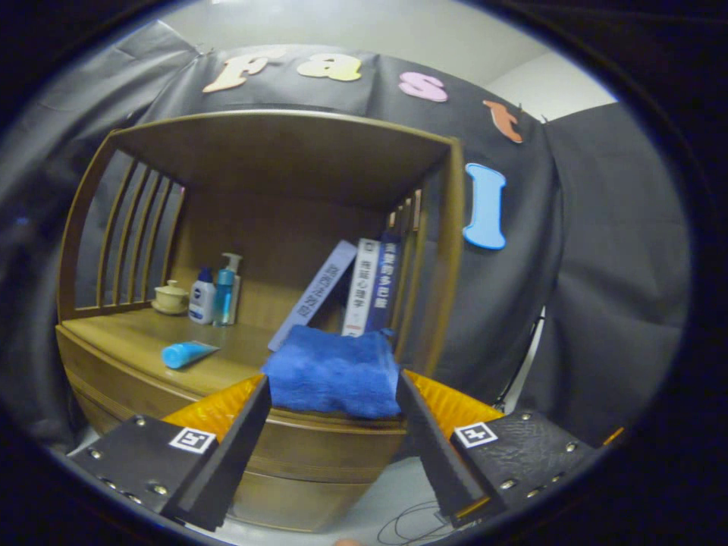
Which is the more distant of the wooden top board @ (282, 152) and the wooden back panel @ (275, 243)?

the wooden back panel

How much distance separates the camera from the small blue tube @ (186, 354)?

around 9.7 inches

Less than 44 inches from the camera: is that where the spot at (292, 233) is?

yes

